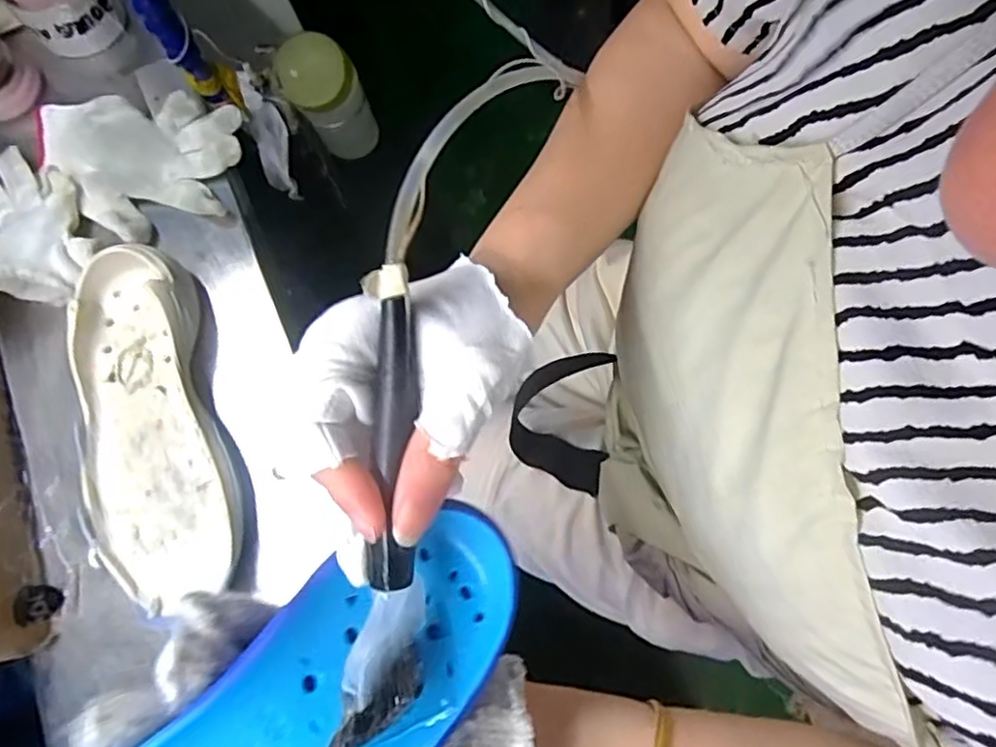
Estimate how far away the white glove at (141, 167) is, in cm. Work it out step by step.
Endpoints: (42, 154), (242, 154)
Real span: about 17.2 cm
Span in the image = 242 - 42 = 200 px
Focal length: about 650 px
Depth = focal length * real span / span in the image = 650 * 17.2 / 200 = 55.9 cm
